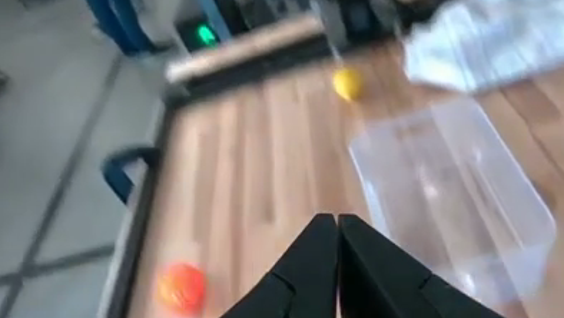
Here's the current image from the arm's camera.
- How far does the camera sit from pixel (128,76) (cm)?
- About 334.1 centimeters.
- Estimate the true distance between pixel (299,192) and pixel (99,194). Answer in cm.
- They're about 204.2 centimeters apart.
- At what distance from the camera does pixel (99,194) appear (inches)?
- That's 94.0 inches.
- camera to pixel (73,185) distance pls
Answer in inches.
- Its depth is about 100.0 inches.
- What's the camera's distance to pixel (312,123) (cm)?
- Looks like 67.6 centimeters.
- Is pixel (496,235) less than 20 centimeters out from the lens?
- nope
